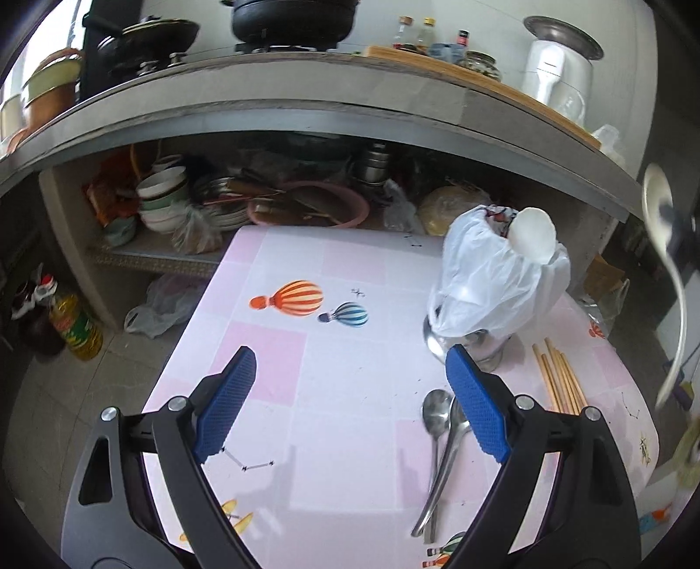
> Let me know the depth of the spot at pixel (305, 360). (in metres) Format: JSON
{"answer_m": 0.285}
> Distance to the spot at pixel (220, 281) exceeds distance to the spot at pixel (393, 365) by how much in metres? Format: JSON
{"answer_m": 0.057}
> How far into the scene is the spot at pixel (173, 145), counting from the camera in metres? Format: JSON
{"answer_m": 0.794}
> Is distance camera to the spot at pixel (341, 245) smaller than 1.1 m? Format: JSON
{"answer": true}
